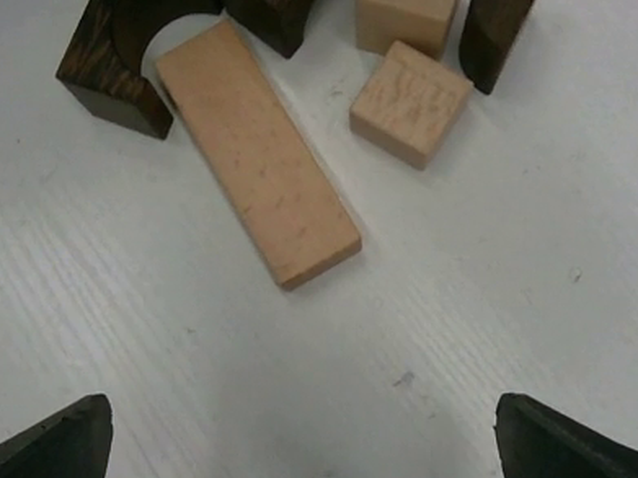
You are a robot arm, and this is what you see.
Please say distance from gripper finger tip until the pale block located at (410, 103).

Around 106 mm to the pale block located at (410, 103).

